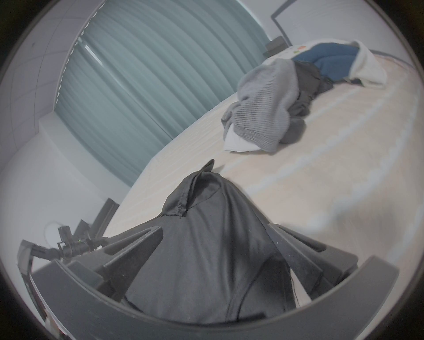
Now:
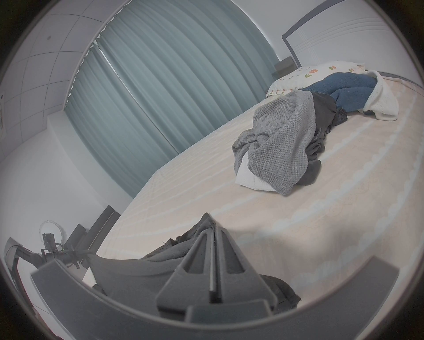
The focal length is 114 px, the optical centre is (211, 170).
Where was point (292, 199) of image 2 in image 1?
[278, 157]
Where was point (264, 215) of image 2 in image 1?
[251, 174]
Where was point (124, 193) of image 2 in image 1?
[122, 183]
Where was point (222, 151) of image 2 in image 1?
[213, 128]
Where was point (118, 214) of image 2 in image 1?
[118, 205]
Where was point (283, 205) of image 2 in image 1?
[269, 162]
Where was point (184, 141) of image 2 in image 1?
[177, 126]
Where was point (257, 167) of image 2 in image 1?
[240, 127]
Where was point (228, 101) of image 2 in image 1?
[220, 83]
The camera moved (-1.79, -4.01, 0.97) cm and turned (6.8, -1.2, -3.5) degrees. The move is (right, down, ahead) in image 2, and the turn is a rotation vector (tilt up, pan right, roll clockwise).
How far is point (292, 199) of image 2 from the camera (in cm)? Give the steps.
In image 1: (278, 157)
Lens distortion: too large to triangulate
Depth ≈ 15.2 cm
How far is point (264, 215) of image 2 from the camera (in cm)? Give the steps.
In image 1: (251, 174)
Lens distortion: too large to triangulate
Depth ≈ 16.4 cm
